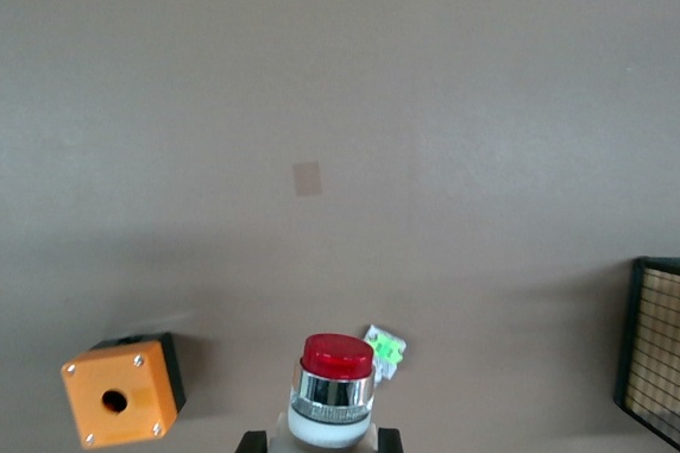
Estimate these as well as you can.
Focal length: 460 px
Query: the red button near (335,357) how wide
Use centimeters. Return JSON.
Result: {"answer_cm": 2.2}
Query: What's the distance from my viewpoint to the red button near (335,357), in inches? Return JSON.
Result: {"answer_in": 5.5}
